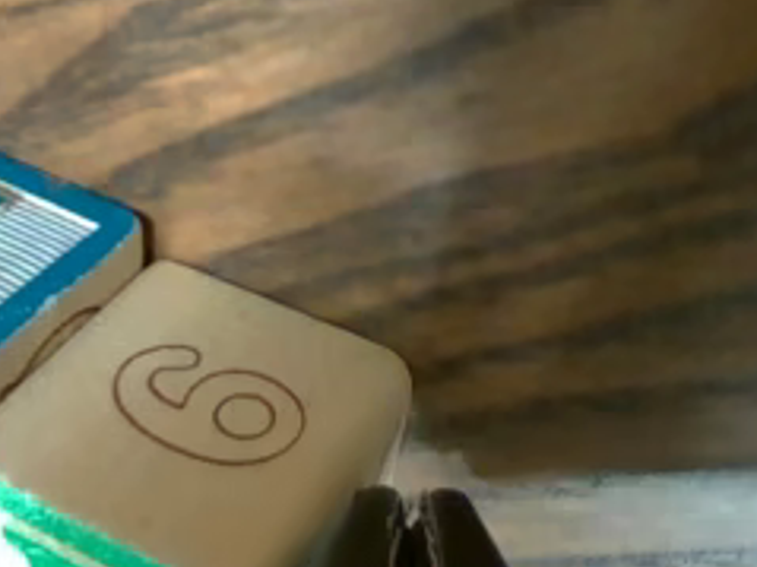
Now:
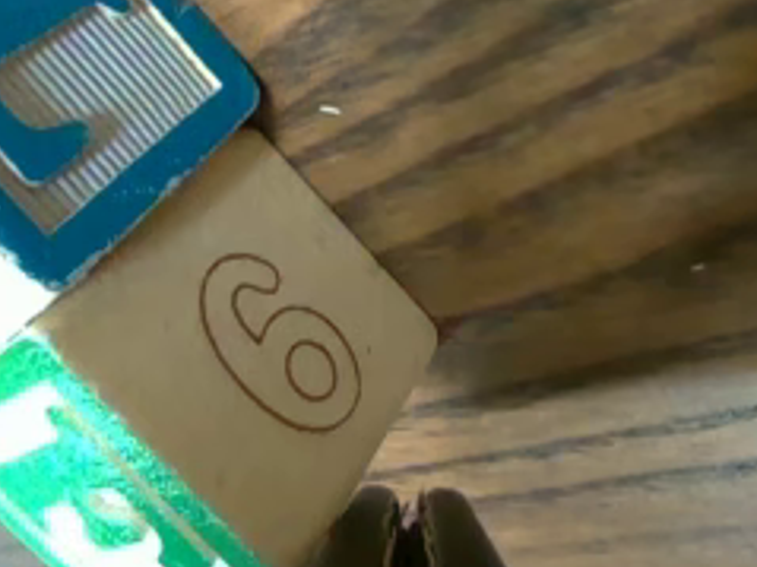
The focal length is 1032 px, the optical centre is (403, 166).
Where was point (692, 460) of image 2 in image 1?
out of view
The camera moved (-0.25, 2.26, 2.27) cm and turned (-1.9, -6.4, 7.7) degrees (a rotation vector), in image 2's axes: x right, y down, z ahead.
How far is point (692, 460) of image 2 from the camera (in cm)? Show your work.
In image 1: out of view, so can't triangulate
Estimated depth ≈ 9.7 cm
